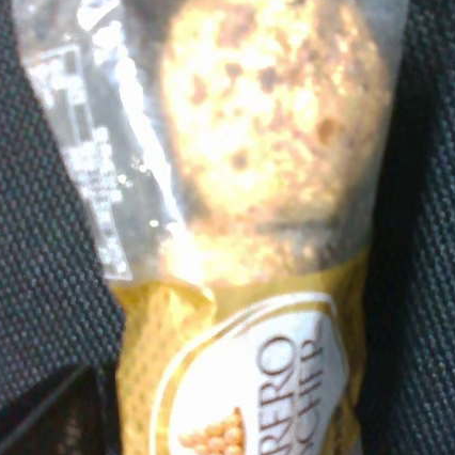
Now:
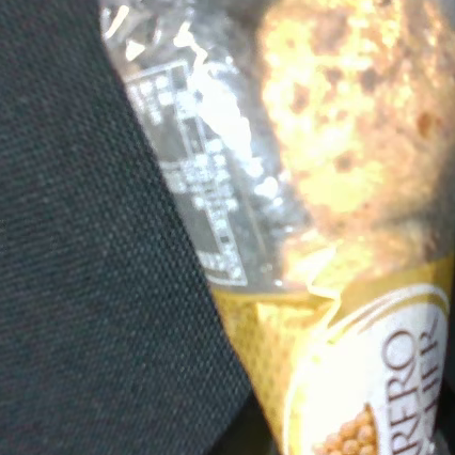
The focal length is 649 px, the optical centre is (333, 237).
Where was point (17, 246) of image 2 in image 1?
out of view
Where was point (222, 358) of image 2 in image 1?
hidden
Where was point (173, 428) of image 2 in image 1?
out of view
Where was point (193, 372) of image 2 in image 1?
hidden
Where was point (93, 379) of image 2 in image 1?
hidden
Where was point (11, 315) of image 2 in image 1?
out of view
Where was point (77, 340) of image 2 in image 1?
out of view
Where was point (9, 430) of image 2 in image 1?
out of view
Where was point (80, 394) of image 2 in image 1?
out of view
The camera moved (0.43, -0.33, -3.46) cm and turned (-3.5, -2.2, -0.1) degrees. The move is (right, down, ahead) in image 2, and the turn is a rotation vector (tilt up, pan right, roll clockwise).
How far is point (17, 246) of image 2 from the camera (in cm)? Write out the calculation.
In image 1: out of view, so can't triangulate
Depth by eye ≈ 16.4 cm
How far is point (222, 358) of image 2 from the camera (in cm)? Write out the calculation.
In image 1: hidden, so can't triangulate
Depth by eye ≈ 16.9 cm
